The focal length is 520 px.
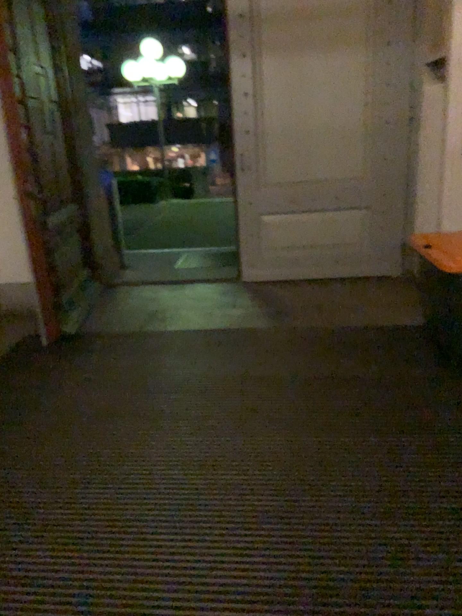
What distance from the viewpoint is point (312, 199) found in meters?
4.72

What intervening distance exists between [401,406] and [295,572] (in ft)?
4.05

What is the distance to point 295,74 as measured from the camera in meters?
4.41

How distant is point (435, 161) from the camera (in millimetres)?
4414

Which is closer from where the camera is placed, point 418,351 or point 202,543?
point 202,543

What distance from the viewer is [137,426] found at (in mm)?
2725

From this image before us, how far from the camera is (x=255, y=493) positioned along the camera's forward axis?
216cm

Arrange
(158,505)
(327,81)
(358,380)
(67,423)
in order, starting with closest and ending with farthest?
(158,505) → (67,423) → (358,380) → (327,81)

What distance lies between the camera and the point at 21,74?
3.37 metres

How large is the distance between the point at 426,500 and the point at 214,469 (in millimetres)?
896

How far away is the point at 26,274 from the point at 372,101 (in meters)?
3.35

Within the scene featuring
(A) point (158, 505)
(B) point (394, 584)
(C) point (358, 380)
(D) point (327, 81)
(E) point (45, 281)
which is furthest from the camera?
(D) point (327, 81)

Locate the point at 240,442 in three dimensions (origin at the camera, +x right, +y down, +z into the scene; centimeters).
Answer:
(5, 69, 252)

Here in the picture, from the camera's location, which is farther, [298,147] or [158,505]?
[298,147]

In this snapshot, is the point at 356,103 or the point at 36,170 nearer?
the point at 36,170

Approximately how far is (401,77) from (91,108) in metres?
2.78

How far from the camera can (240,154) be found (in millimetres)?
4699

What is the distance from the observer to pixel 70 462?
246 centimetres

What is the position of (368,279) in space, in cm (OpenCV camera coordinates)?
(130, -21, 484)

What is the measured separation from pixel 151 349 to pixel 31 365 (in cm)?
83

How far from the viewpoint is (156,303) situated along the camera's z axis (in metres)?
4.66

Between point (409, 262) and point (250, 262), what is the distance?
4.85 feet

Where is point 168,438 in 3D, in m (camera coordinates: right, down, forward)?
(-0.31, 0.69, 2.60)
